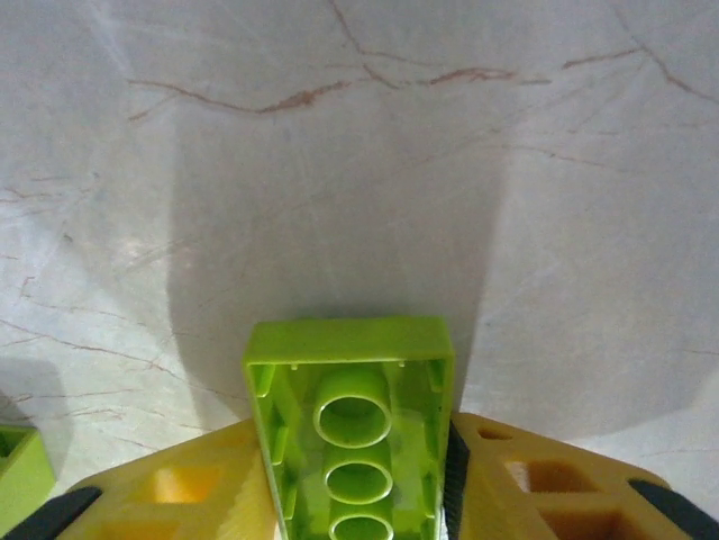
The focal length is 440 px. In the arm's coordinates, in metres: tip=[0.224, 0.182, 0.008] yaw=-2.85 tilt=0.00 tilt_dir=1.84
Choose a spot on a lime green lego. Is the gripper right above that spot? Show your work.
Lime green lego: pixel (348, 359)
Going straight down, the gripper lands at: (361, 438)
Offset right in the picture ~ -0.002 m
Offset up in the picture ~ 0.032 m
Picture right, in the arm's axes = (cos(yaw), sin(yaw)) = (cos(-2.85), sin(-2.85)) = (-0.958, -0.287)
Picture up, in the arm's axes = (-sin(yaw), cos(yaw)) = (0.287, -0.958)
Move = offset right * picture right + offset up * picture up = -0.002 * (-0.958, -0.287) + 0.032 * (0.287, -0.958) = (0.011, -0.030) m
New position = tip + move = (0.224, 0.182) + (0.011, -0.030) = (0.235, 0.152) m
Distance to move = sqrt(0.011**2 + (-0.030)**2) = 0.032 m
Lined up (within 0.02 m)? 0.032 >= 0.02, so no
